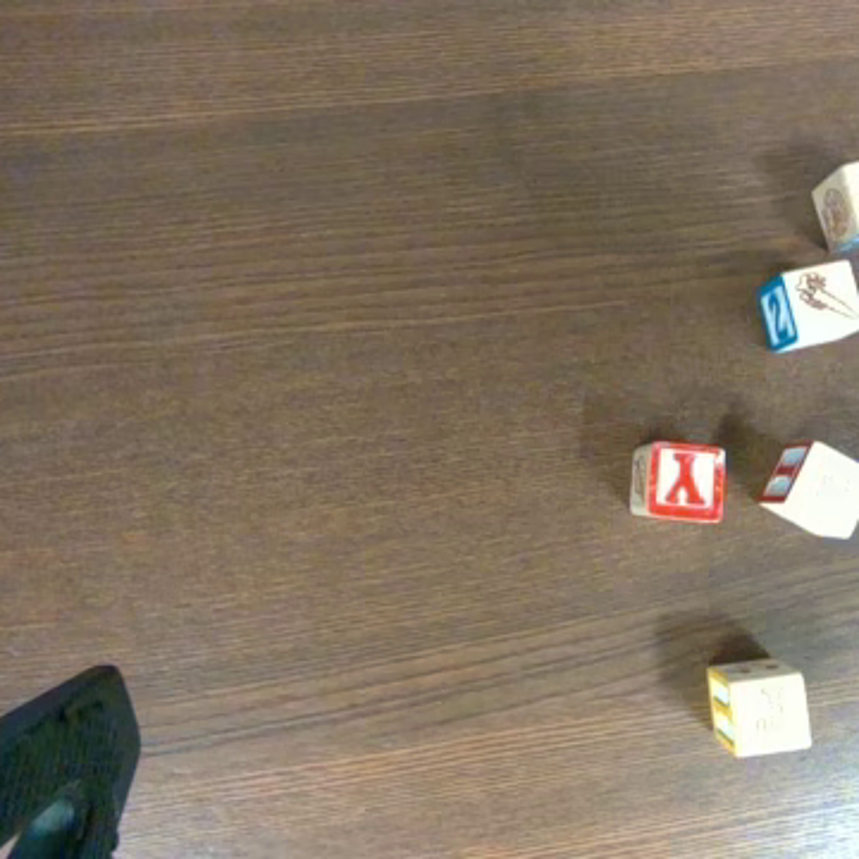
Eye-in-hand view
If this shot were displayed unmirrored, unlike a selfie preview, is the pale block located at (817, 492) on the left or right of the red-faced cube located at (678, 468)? Right
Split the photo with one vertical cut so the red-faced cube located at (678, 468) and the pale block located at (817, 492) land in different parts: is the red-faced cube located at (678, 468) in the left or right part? Left
